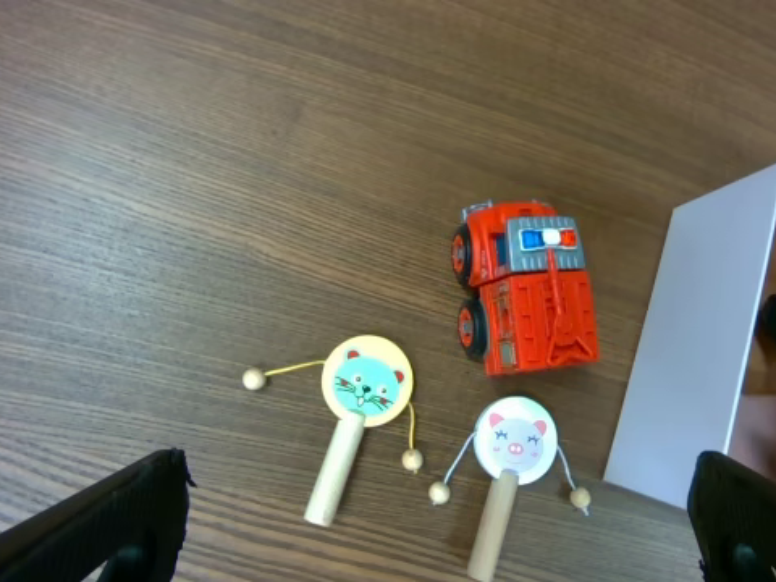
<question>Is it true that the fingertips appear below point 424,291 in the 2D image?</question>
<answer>Yes</answer>
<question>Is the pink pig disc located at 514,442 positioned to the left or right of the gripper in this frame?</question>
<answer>Right</answer>
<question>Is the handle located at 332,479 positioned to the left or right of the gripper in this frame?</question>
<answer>Left</answer>
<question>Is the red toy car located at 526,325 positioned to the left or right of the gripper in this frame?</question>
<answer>Right</answer>
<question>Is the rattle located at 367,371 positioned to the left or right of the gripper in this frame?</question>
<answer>Left</answer>
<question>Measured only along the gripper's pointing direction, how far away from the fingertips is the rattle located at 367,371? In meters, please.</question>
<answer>0.170 meters</answer>
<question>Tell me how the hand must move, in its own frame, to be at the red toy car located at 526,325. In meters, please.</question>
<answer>Right: 0.041 meters, then down: 0.055 meters, then forward: 0.151 meters</answer>
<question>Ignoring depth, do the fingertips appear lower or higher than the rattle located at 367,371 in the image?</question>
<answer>Lower</answer>
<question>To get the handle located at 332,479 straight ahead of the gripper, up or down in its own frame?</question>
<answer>Down</answer>
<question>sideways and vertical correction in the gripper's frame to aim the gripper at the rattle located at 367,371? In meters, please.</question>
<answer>Left: 0.040 meters, then down: 0.094 meters</answer>
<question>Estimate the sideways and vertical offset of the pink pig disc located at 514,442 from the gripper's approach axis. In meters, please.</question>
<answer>Right: 0.042 meters, then down: 0.139 meters</answer>
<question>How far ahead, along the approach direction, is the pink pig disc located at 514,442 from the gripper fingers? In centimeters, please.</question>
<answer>16.3 centimeters</answer>
